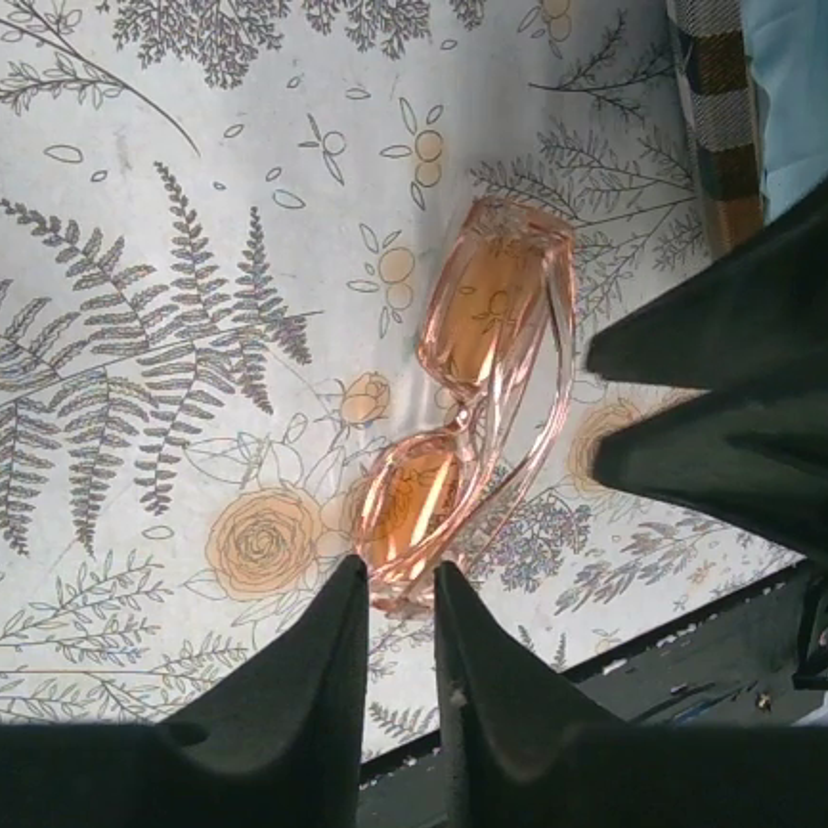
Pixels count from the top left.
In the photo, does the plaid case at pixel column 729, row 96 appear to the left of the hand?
nope
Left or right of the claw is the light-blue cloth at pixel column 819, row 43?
right
